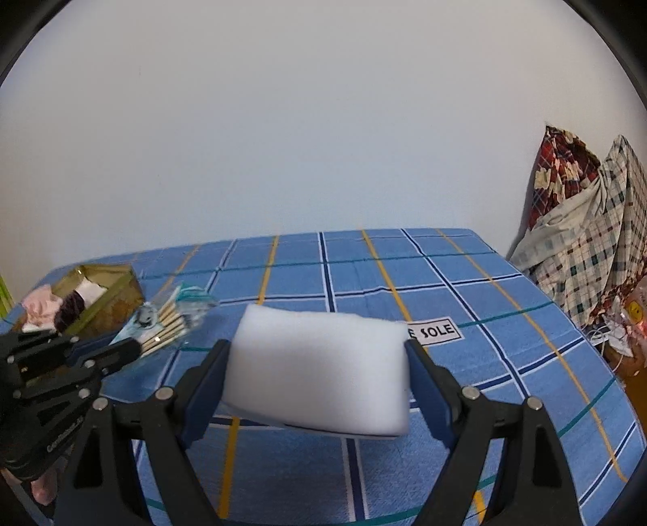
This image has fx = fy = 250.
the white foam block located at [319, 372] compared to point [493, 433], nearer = Point [493, 433].
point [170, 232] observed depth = 425 millimetres.
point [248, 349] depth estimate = 106 millimetres.
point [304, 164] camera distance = 379 millimetres.
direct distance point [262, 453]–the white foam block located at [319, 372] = 79 millimetres.
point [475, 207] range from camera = 434 millimetres.
